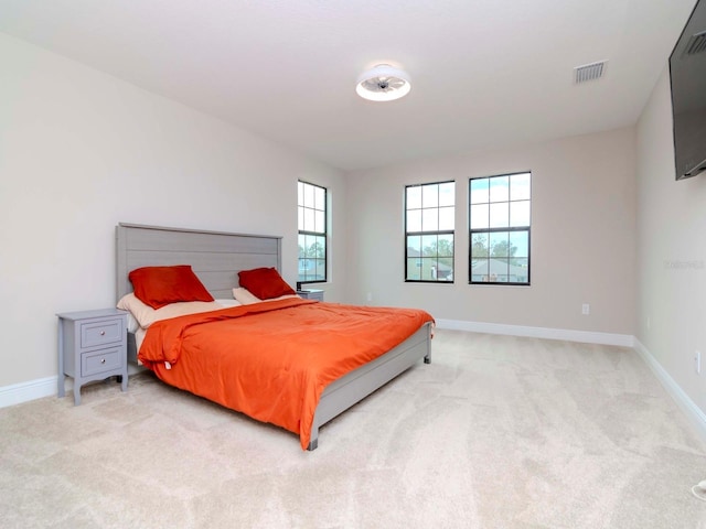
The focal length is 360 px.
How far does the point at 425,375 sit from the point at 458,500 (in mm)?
1633

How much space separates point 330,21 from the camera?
92.3 inches

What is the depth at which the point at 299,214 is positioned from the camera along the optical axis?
5.28 m

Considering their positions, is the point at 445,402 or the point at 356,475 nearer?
the point at 356,475

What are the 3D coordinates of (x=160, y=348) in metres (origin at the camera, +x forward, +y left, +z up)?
(2.56, 1.37, -0.60)

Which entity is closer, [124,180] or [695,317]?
[695,317]

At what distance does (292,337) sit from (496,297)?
11.7 ft

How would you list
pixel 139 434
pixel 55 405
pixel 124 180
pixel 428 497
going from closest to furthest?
pixel 428 497 → pixel 139 434 → pixel 55 405 → pixel 124 180

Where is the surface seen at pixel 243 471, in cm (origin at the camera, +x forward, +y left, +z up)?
(174, 53, -100)

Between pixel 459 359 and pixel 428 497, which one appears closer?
pixel 428 497

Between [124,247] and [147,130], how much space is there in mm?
1114

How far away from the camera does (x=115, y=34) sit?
2.50 metres

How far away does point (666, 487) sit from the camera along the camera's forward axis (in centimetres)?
161

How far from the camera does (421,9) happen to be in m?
2.23

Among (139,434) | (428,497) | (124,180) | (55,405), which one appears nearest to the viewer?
(428,497)

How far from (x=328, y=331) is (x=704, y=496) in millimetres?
1996

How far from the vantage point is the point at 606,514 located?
1.44m

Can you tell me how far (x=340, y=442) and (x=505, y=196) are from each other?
413 cm

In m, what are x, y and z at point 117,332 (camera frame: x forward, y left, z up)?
(2.68, 1.76, -0.51)

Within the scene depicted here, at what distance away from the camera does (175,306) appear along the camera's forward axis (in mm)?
2955

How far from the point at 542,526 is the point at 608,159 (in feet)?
14.1

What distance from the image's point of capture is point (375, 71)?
2768mm

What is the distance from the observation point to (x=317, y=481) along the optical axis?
1664mm
